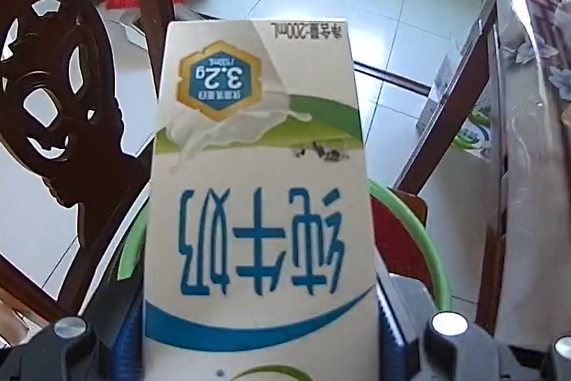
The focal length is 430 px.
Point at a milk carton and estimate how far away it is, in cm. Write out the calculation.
Pixel: (258, 246)
Opposite edges: (147, 235), (372, 235)
Apparent size = 372 − 147 = 225 px
True size ≈ 5.0 cm
Depth = focal length × true size ÷ apparent size = 430 × 5.0 ÷ 225 = 9.6 cm
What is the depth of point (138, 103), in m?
1.315
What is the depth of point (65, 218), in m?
1.030
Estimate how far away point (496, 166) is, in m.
0.355
